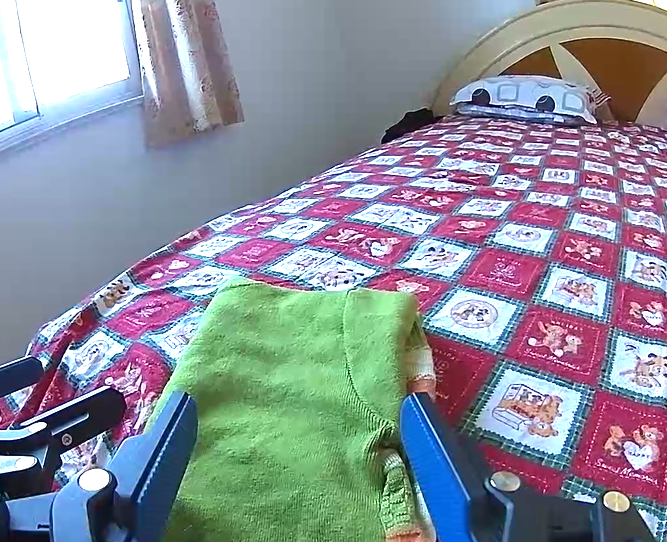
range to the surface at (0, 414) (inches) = 14.3
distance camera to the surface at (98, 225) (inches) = 50.6
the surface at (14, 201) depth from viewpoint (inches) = 40.5
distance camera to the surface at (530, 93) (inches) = 51.8
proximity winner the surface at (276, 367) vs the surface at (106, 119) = surface at (276, 367)
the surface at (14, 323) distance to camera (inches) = 42.7
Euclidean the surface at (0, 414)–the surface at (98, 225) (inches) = 42.3
